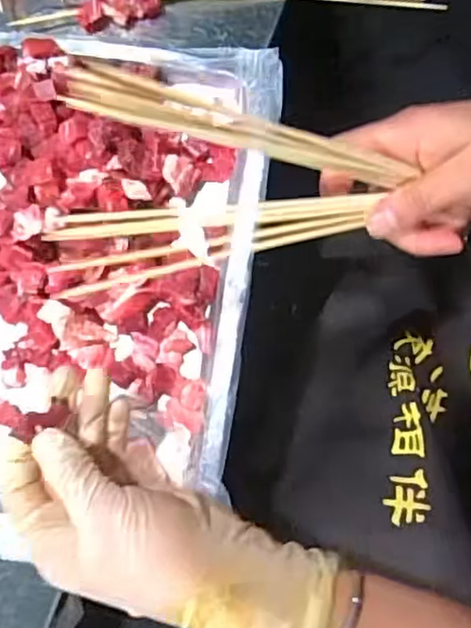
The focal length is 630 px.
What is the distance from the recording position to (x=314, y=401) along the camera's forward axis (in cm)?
53.8

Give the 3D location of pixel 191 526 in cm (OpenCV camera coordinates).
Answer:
(-1.9, 9.3, 29.1)

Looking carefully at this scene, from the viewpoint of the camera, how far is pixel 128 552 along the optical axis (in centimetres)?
28.1

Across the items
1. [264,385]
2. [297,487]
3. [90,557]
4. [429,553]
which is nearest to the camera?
[90,557]

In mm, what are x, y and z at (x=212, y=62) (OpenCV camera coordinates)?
(-15, -166, 399)

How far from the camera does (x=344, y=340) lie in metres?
0.574

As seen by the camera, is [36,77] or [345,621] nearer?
[345,621]

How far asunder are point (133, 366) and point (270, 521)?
0.166 m

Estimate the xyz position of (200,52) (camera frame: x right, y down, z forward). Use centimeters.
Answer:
(-2.3, -17.3, 40.1)

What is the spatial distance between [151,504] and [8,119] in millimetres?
237

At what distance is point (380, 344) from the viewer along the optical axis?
1.833 ft

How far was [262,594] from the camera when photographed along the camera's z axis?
285 mm

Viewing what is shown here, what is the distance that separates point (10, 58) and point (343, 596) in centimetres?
36.7

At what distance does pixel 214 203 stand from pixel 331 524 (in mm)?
232

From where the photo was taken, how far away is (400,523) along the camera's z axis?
16.88 inches

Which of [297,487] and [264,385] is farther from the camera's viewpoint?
[264,385]

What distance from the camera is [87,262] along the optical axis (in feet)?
1.245

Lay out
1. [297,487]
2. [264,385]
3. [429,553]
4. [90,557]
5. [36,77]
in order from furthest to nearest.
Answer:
1. [264,385]
2. [297,487]
3. [429,553]
4. [36,77]
5. [90,557]

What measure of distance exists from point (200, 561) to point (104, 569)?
0.041 m

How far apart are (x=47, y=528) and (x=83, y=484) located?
2.8cm

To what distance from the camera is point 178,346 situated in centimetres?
38.7

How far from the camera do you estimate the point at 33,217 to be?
36.3 cm
